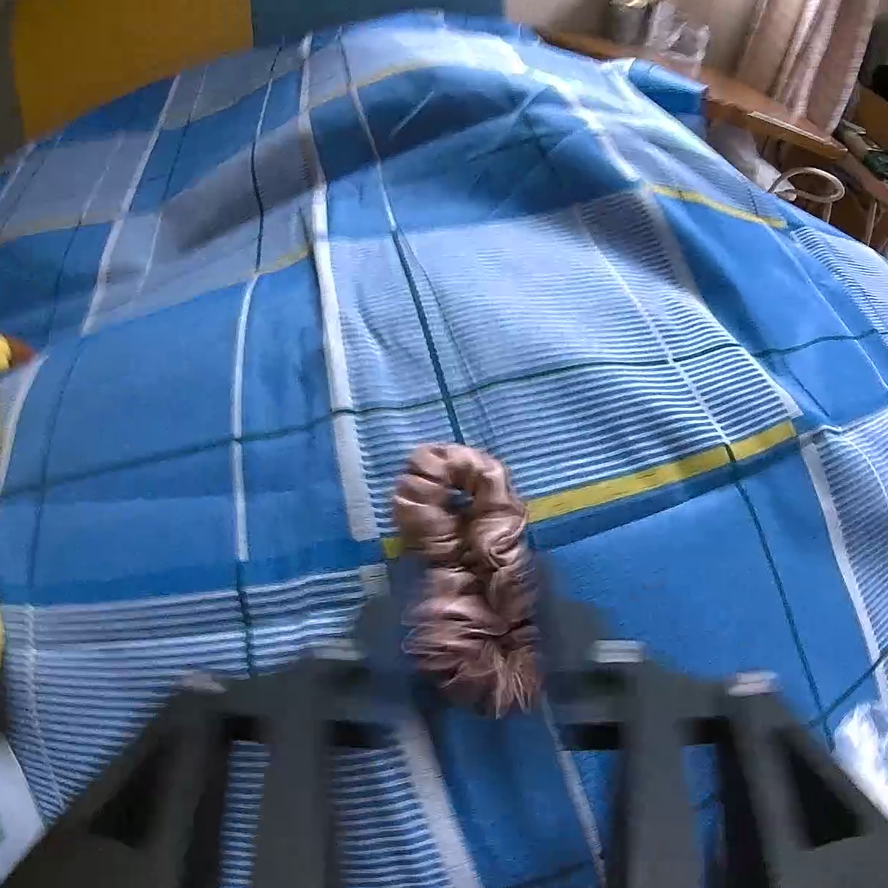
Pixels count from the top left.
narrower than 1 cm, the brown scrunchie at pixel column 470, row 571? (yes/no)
no
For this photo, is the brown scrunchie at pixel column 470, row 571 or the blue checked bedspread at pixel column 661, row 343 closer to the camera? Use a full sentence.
Of the brown scrunchie at pixel column 470, row 571 and the blue checked bedspread at pixel column 661, row 343, nearest the camera position is the brown scrunchie.
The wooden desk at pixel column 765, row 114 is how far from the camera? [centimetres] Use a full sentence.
From where the picture was taken, the wooden desk at pixel column 765, row 114 is about 48.3 cm away.
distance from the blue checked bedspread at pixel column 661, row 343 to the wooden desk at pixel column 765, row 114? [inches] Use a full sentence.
The estimated distance from the wooden desk at pixel column 765, row 114 to the blue checked bedspread at pixel column 661, row 343 is 28.4 in.
